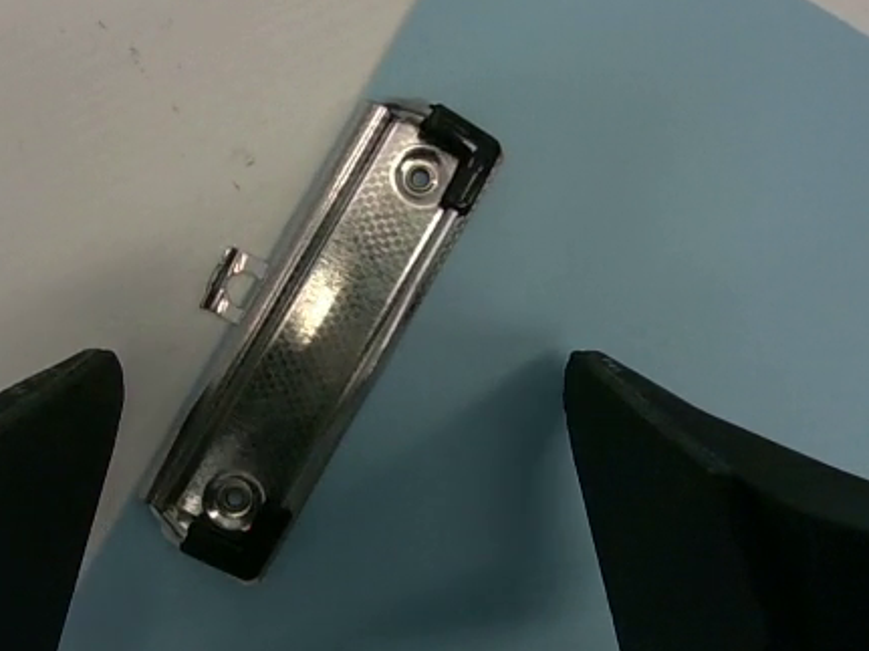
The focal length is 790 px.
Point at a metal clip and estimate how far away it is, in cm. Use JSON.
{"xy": [325, 333], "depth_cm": 15.1}
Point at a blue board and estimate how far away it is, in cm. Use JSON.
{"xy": [688, 192], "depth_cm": 15.6}
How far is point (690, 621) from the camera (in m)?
0.092
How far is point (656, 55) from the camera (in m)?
0.156
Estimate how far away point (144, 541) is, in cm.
15.4
